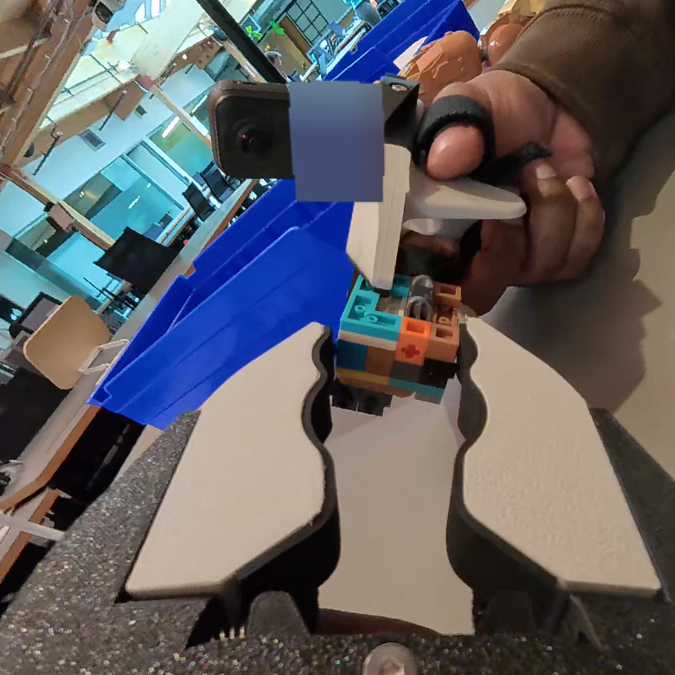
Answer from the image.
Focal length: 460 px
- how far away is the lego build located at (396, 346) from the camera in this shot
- 0.12 m
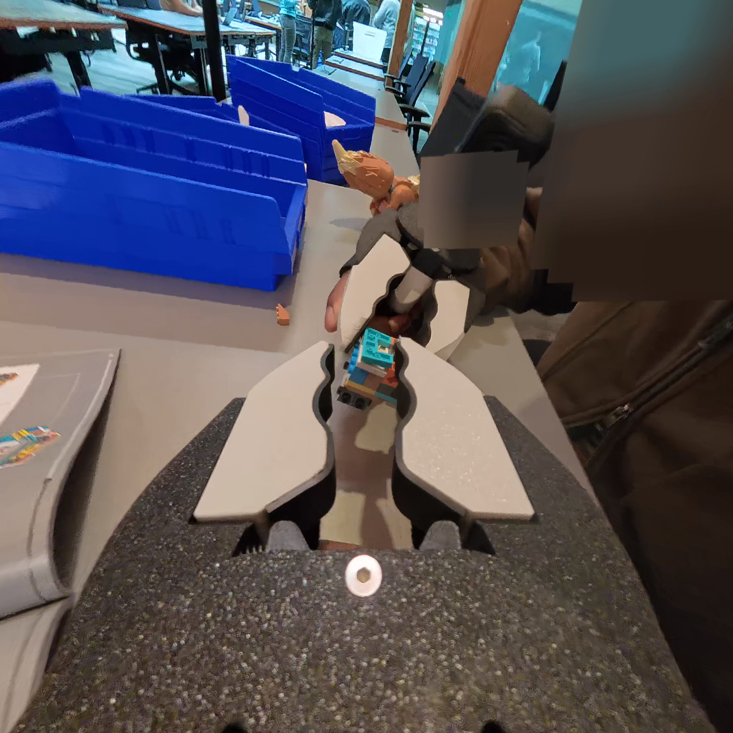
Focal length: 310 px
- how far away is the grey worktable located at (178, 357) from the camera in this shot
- 0.26 m
